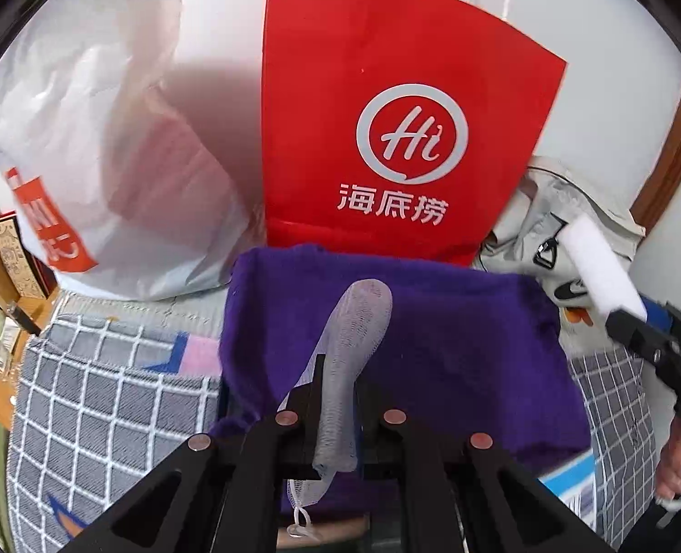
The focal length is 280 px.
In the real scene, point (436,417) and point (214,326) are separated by 0.208 metres, point to point.
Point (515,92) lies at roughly 0.145 metres from the camera.
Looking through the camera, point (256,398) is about 0.179 metres away.
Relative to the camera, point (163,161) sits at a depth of 0.148 metres.
